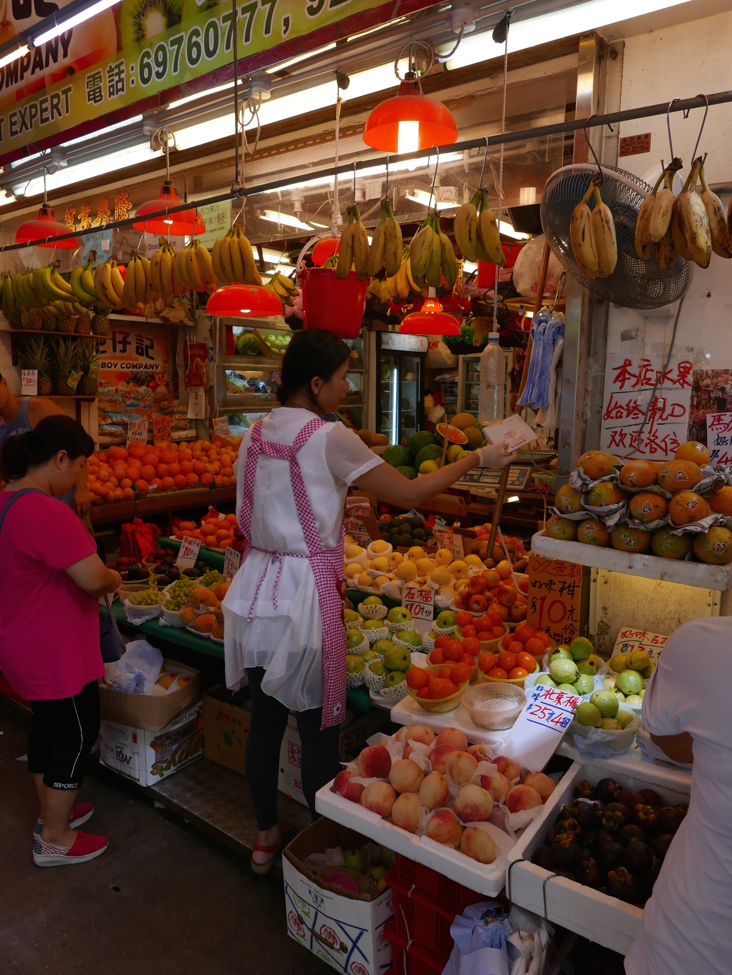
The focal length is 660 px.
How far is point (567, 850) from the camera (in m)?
1.746
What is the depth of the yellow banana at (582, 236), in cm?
203.9
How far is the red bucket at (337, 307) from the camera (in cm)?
285.4
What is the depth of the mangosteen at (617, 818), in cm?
186.9
